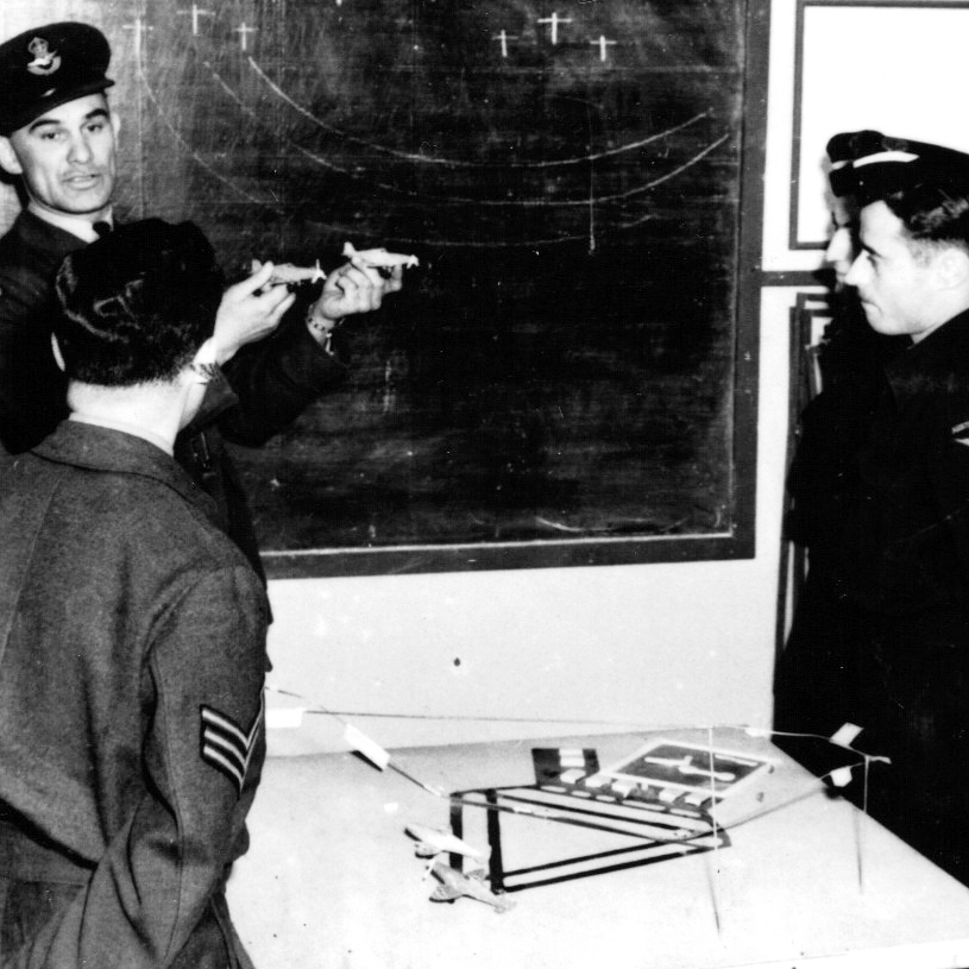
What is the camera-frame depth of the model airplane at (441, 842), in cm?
222.9
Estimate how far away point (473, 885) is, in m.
2.100
